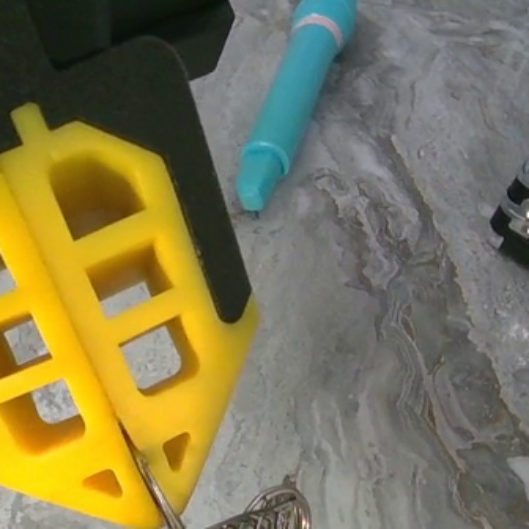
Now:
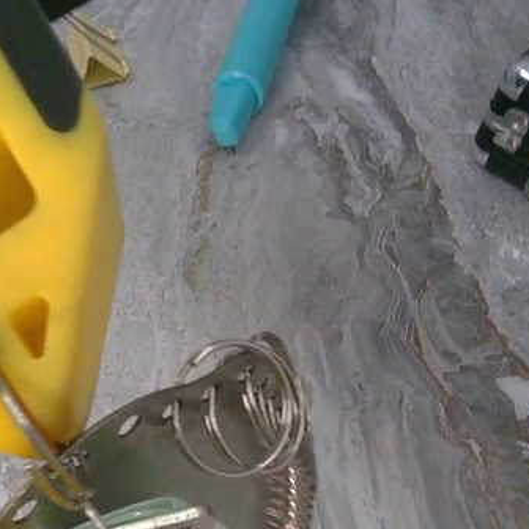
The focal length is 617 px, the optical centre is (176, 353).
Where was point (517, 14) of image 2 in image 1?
[528, 106]
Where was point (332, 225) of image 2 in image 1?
[351, 295]
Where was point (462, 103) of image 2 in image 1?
[476, 185]
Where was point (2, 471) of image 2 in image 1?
[16, 521]
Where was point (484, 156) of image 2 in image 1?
[498, 239]
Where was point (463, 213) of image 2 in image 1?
[477, 292]
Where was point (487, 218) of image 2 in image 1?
[499, 298]
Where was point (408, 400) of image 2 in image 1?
[422, 474]
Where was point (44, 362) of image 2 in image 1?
[180, 474]
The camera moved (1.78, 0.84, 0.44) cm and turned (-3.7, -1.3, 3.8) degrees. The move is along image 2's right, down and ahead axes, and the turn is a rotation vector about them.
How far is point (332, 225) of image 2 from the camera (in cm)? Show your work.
Same point in image 1: (351, 295)
Lens distortion: small
Without the rotation = (351, 295) rotated by (3.7, 1.3, -3.8) degrees = (362, 242)
Parallax in x = 362 − 332 = 30 px
Pixels from centre = 362 − 176 = 186 px
Depth = (focal length × move right − pixels from centre × move ahead) ÷ parallax = (617 × 1.78 − 186 × 0.44) ÷ 30 = (1098.26 − 81.84) ÷ 30 = 1016.42 ÷ 30 = 33.9 cm
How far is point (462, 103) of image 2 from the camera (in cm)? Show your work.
Same point in image 1: (476, 185)
Lens distortion: small
Without the rotation = (476, 185) rotated by (3.7, 1.3, -3.8) degrees = (487, 118)
Parallax in x = 487 − 462 = 25 px
Pixels from centre = 487 − 176 = 311 px
Depth = (focal length × move right − pixels from centre × move ahead) ÷ parallax = (617 × 1.78 − 311 × 0.44) ÷ 25 = (1098.26 − 136.84) ÷ 25 = 961.42 ÷ 25 = 38.5 cm
